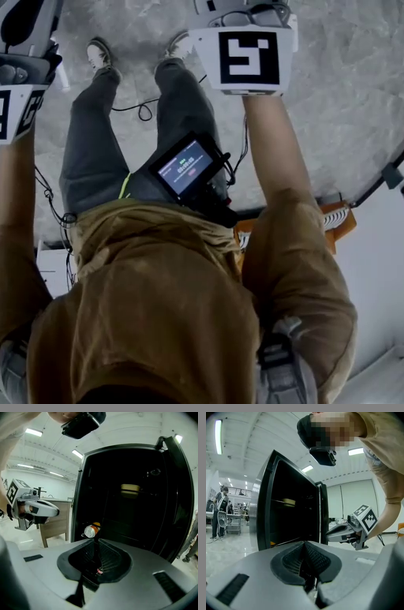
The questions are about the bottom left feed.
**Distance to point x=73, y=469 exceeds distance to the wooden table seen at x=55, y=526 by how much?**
2.52 m

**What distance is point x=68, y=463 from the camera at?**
2.54 m

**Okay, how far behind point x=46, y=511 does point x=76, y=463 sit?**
2.38 m

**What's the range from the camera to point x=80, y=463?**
2.61 m

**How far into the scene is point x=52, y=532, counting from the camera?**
0.68 m

